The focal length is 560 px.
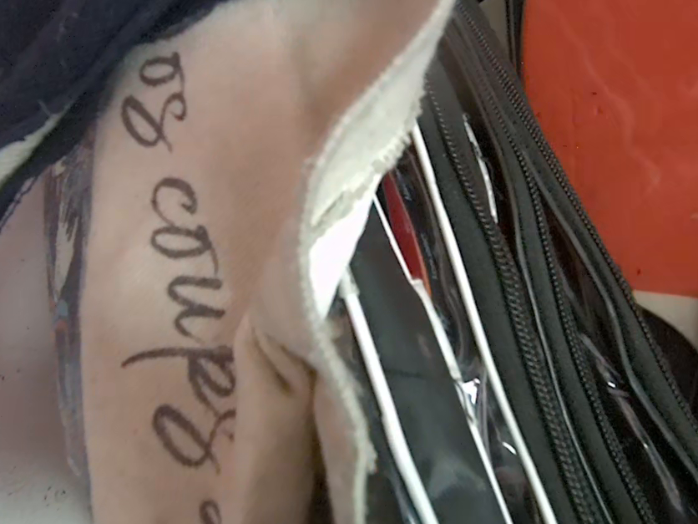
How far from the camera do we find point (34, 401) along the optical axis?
8.49 inches

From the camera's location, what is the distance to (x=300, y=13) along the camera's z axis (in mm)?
74

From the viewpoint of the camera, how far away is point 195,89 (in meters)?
0.08

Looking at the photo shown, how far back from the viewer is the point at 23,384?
21.5 centimetres

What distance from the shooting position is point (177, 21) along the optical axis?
0.08 meters
